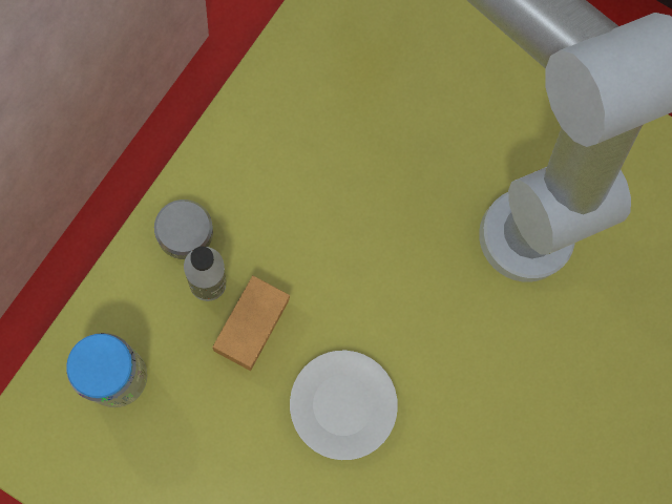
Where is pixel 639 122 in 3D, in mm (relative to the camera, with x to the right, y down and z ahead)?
(318, -136, 909)

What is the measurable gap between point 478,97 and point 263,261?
43.9cm

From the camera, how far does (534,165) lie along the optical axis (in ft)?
4.484

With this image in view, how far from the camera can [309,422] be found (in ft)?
4.026

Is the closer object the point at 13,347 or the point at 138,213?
the point at 138,213

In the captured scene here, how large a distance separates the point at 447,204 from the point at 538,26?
43.1cm

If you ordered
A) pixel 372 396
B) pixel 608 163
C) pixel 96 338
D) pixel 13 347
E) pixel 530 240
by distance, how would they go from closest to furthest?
1. pixel 608 163
2. pixel 96 338
3. pixel 530 240
4. pixel 372 396
5. pixel 13 347

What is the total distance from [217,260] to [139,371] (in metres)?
0.179

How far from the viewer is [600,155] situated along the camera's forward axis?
38.75 inches

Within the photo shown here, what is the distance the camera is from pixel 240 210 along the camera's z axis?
4.272ft

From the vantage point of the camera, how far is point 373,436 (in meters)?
1.230

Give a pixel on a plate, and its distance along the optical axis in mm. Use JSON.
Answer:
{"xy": [343, 404], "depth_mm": 1244}

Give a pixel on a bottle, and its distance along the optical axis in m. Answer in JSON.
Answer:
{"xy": [205, 273], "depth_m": 1.131}

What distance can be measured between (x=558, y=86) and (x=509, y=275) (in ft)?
1.388

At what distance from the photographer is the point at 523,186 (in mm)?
1120

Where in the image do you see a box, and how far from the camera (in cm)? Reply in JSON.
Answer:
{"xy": [251, 322], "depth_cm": 121.2}

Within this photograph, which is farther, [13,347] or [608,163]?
[13,347]

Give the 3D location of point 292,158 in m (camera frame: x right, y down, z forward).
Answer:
(-0.068, -0.146, 1.330)

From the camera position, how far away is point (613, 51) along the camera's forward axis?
34.60 inches

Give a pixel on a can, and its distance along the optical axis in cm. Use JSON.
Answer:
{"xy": [183, 228], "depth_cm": 125.1}

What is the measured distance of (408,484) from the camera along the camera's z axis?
1.230 meters
